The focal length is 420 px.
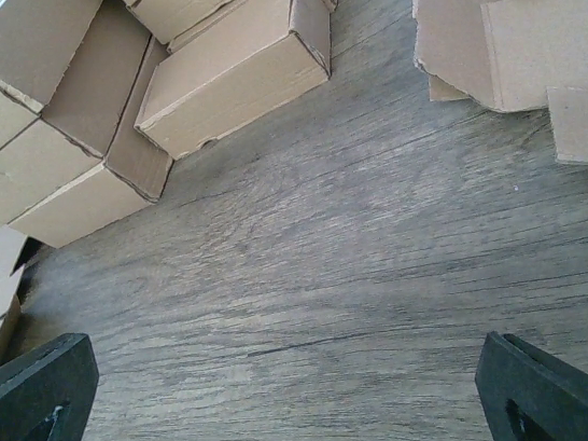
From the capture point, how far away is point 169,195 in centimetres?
39.2

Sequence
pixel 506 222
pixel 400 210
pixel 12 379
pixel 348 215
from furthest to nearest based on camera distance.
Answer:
pixel 348 215 → pixel 400 210 → pixel 506 222 → pixel 12 379

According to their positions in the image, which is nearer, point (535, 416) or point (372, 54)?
point (535, 416)

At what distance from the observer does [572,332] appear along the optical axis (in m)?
0.161

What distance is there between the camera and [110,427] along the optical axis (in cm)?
28.6

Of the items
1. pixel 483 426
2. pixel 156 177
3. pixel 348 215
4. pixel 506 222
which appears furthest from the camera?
pixel 156 177

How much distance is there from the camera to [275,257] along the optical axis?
27.2 centimetres

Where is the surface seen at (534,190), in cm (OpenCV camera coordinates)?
(11.0, -1.4, 19.5)

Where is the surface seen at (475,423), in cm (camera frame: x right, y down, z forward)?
(7.0, 7.8, 16.6)

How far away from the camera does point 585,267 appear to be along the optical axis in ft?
0.553

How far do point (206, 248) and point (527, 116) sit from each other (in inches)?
8.85

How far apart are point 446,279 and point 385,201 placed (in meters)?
0.061

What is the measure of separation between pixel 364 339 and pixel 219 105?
0.236 meters

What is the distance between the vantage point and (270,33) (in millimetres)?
312

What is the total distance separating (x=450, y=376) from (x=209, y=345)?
150 mm

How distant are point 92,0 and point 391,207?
0.354 m

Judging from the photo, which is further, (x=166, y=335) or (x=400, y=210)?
(x=166, y=335)

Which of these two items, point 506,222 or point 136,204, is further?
point 136,204

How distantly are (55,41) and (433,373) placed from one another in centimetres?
37.1

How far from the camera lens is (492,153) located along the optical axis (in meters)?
0.216

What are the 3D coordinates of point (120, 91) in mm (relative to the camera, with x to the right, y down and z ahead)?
(-167, -124, 393)

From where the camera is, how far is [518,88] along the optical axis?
20.7 centimetres

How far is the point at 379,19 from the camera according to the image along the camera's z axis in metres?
0.328
